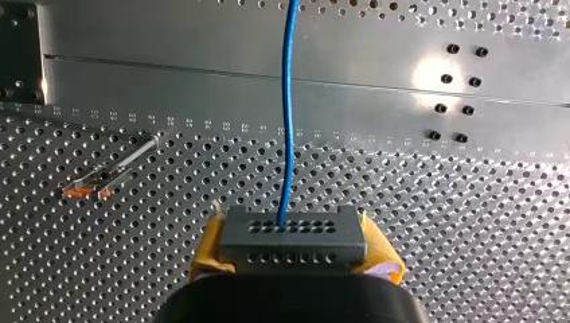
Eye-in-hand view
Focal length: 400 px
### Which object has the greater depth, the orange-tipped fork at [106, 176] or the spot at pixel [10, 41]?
The spot at pixel [10, 41].

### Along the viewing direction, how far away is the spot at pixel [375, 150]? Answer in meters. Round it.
About 0.45 m.

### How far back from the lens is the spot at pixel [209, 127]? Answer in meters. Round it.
About 0.44 m.

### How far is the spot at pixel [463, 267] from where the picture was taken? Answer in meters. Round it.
About 0.49 m.

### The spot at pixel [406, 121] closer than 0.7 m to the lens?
Yes.

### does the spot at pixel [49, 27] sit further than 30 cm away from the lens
Yes.

